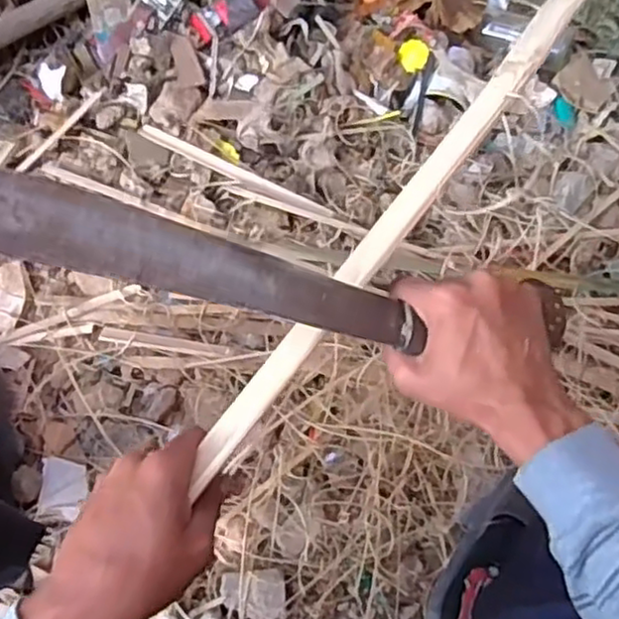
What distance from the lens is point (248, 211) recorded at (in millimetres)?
1105

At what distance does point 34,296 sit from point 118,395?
0.21 meters

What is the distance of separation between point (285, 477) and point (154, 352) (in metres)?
0.27

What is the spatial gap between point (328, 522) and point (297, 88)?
70.6 cm

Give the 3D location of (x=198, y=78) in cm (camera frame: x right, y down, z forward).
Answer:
(-19.8, -41.3, 122.8)

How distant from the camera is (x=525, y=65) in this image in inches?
18.71

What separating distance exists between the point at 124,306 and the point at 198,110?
1.250 feet

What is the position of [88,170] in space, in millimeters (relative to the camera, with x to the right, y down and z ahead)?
(-369, -233, 1136)

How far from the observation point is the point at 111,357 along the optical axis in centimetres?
101.7

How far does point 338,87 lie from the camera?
3.980 feet

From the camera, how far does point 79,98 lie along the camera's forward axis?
1.21 meters

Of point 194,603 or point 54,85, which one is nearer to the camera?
point 194,603

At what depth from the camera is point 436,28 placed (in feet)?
4.20

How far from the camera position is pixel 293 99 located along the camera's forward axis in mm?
1169

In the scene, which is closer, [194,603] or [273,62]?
[194,603]

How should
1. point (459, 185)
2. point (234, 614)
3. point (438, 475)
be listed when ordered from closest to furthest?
point (234, 614)
point (438, 475)
point (459, 185)

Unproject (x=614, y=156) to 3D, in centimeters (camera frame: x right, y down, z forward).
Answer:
(51.7, -26.0, 120.1)

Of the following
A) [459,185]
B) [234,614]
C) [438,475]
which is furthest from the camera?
[459,185]

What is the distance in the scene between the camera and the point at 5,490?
89.7 centimetres

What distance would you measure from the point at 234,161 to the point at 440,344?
0.83m

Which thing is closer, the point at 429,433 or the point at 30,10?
the point at 429,433

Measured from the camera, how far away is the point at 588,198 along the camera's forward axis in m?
1.15

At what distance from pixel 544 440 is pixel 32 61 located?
3.887ft
